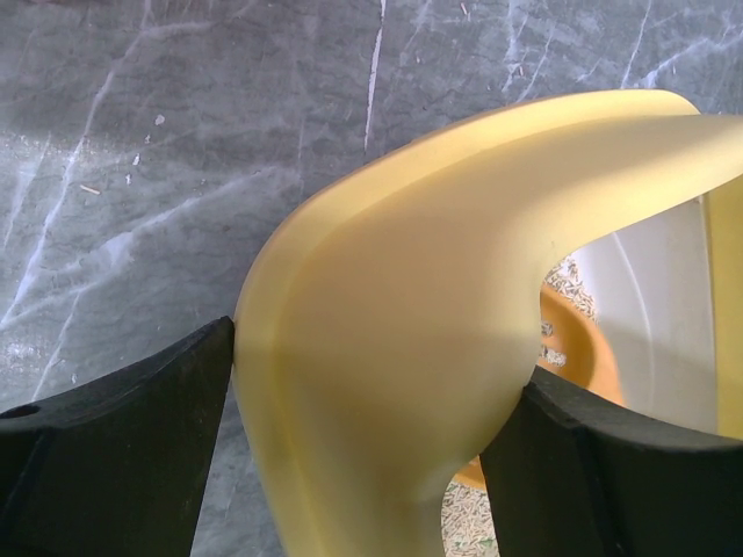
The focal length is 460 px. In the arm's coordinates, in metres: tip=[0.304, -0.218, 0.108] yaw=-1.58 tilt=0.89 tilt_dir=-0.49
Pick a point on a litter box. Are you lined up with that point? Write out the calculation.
Litter box: at (384, 383)
Going straight down, the gripper lands at: (351, 335)
Offset right in the picture ≈ -0.008 m (measured in the arm's xy plane; from this camera angle, the point appears right of the landing spot)
Offset up in the picture ≈ -0.004 m
Picture right, in the arm's axes = (cos(yaw), sin(yaw)) = (cos(-1.58), sin(-1.58)) = (-0.009, -1.000)
Picture up, in the arm's axes = (-sin(yaw), cos(yaw)) = (1.000, -0.009)
Move = offset right × picture right + offset up × picture up = -0.008 × (-0.009, -1.000) + (-0.004) × (1.000, -0.009) = (-0.004, 0.008) m
Goal = tip + move = (0.304, -0.218) + (-0.004, 0.008) = (0.300, -0.210) m
Length of the move = √((-0.004)² + 0.008²) = 0.009 m
Lined up (within 0.02 m)? 0.009 < 0.02, so yes
